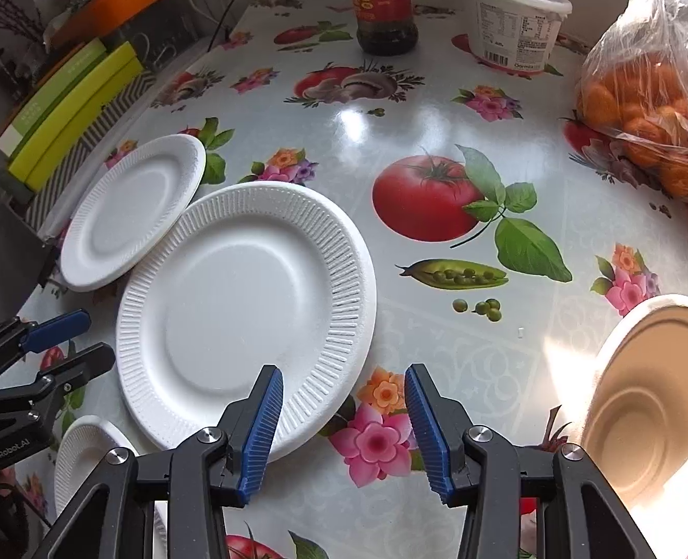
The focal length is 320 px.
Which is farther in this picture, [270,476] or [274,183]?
[274,183]

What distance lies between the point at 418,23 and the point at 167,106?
34.2cm

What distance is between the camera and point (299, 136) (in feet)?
0.77

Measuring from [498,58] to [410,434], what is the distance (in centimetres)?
32.8

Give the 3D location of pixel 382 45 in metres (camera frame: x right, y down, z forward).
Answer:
(0.040, -0.241, 0.265)

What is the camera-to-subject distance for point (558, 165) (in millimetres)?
180

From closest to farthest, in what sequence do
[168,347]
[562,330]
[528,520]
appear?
[528,520], [562,330], [168,347]

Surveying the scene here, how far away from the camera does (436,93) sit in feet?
0.76

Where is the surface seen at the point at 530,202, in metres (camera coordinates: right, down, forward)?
(0.117, -0.049, 0.172)

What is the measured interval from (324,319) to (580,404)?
14.3cm

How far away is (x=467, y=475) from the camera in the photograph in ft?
0.21

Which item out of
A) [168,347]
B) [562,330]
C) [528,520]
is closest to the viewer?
[528,520]

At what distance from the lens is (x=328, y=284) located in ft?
0.56

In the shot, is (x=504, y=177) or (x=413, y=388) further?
(x=504, y=177)

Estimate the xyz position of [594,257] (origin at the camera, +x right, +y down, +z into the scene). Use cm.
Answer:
(15.0, -1.5, 14.9)

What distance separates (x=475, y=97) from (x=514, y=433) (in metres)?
0.25

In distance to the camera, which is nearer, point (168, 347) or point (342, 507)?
point (342, 507)

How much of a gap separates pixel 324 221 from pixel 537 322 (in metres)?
0.13

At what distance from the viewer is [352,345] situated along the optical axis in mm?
148

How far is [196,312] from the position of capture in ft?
0.60

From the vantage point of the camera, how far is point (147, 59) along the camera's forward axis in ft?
1.30

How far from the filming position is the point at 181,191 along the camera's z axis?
219mm

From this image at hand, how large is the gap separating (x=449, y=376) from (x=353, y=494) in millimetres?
73
